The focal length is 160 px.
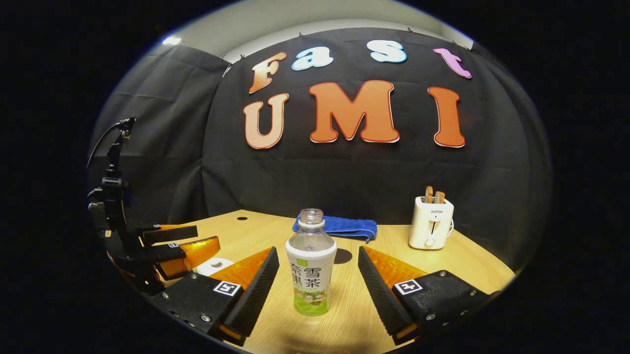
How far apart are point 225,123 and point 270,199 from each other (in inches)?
23.65

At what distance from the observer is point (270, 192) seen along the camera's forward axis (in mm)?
727

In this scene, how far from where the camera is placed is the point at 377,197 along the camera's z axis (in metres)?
0.57

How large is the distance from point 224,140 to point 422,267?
1.09 meters

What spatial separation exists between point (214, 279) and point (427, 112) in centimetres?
72.5

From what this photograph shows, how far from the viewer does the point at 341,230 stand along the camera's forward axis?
1.736 ft

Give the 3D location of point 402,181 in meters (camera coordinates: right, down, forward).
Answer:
(0.316, 0.001, 0.526)

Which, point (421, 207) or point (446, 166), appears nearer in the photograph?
point (421, 207)

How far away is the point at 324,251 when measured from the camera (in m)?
0.15

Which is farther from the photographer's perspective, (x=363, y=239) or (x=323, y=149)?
(x=323, y=149)

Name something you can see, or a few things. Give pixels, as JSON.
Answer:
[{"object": "uncapped water bottle", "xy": [310, 265]}]

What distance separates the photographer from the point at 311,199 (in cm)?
66.8

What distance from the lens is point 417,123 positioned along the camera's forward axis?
46.6cm

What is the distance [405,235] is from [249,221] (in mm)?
648

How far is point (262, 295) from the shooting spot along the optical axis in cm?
8.2

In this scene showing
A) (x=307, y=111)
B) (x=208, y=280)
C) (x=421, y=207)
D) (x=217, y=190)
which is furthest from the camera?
(x=217, y=190)

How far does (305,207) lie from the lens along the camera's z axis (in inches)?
27.03

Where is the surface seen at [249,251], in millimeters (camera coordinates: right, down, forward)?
(-203, 244, 403)
